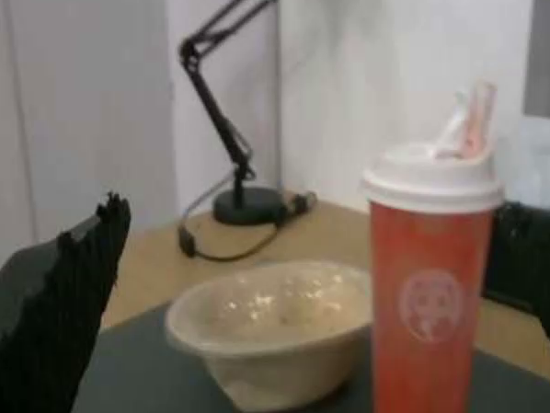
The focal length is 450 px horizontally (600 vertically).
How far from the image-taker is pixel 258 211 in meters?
0.826

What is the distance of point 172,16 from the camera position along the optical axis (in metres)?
1.225

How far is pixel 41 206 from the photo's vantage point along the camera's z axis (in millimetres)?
1065

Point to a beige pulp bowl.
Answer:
(277, 341)

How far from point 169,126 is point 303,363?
1.012 m

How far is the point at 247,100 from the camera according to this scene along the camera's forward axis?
1.063m

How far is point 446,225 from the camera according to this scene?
0.255 m

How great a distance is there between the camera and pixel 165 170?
128.4 cm

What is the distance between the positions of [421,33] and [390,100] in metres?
0.105

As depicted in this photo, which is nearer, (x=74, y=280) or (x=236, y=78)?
(x=74, y=280)

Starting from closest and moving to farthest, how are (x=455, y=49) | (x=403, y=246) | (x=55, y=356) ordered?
(x=55, y=356), (x=403, y=246), (x=455, y=49)

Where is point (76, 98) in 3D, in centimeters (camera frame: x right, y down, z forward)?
(-48.7, -19.8, 109.5)

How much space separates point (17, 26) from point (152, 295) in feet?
2.251

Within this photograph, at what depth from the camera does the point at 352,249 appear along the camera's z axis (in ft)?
2.376

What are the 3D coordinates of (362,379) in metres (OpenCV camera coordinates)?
(0.085, 0.126, 0.433)

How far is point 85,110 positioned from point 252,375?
3.020 ft

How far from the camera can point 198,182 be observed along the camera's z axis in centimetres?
125.9

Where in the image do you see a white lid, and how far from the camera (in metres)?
[431, 184], 0.264 metres

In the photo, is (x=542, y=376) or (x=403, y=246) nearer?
(x=403, y=246)
